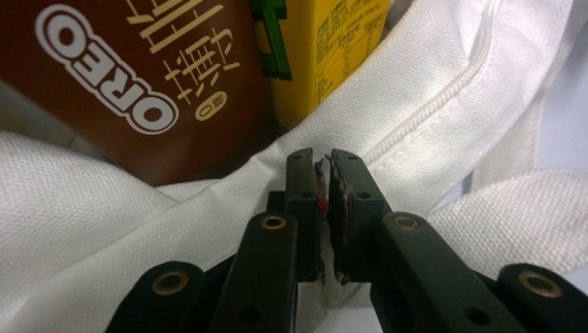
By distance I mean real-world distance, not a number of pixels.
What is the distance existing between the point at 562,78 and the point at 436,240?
6.56 inches

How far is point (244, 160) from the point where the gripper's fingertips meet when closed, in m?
0.032

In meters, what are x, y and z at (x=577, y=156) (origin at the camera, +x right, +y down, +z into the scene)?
(0.138, -0.005, 0.146)

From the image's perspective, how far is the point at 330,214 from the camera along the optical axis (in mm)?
88

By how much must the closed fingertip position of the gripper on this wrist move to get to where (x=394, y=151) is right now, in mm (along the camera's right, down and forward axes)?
(25, -13, -9)

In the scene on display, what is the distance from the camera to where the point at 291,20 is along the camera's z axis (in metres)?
0.084

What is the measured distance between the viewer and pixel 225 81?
96 millimetres

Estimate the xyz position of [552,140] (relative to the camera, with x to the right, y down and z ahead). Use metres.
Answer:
(0.129, -0.013, 0.150)

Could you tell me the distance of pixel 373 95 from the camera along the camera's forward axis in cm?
10.0

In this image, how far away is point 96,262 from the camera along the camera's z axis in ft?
0.267

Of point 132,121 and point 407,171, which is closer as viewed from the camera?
point 132,121

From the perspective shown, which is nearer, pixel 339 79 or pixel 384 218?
pixel 384 218

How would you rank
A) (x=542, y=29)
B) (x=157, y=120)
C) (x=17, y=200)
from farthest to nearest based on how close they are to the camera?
(x=542, y=29) → (x=157, y=120) → (x=17, y=200)

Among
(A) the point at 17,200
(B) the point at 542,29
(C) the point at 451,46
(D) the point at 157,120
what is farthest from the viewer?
(B) the point at 542,29

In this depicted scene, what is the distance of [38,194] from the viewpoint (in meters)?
0.068

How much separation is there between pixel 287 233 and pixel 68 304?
6.4 centimetres

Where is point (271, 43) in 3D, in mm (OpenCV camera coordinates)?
(-7, -39, 95)

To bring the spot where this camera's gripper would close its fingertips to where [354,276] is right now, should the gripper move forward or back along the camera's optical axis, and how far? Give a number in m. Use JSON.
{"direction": "back", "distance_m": 0.037}

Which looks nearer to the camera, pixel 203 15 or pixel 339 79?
pixel 203 15

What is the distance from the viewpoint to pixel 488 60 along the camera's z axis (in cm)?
12.0

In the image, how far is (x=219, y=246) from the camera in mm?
93

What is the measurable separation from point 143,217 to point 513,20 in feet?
0.571

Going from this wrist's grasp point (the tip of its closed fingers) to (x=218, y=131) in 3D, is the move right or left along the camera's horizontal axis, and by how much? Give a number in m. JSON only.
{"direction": "left", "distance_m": 0.037}

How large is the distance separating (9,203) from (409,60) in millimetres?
117

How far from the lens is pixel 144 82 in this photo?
76 millimetres

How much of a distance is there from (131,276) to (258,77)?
0.075 m

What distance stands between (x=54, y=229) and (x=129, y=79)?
0.040 metres
